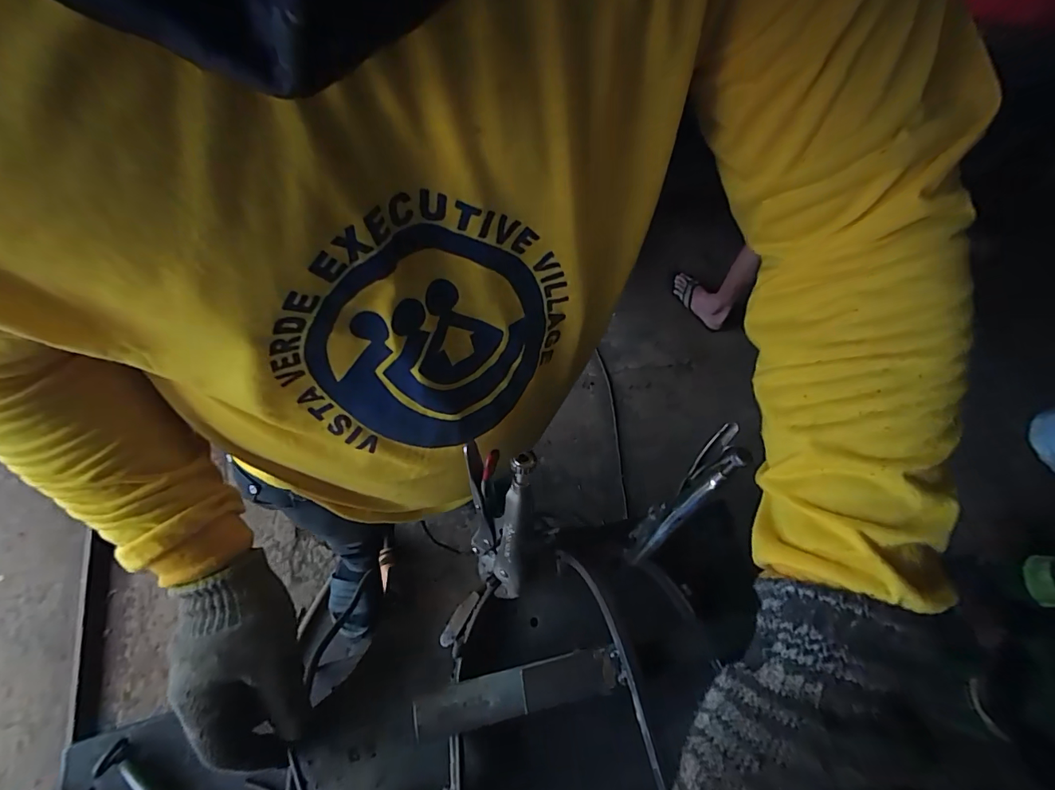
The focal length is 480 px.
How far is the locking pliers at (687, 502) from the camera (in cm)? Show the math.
Edge pixels: (735, 446), (625, 557)
Actual size across the view ≈ 12.5 cm
Apparent size = sqrt((735 - 625)^2 + (557 - 446)^2) = 156 px
Depth = focal length * actual size / apparent size = 480 * 12.5 / 156 = 38.5 cm
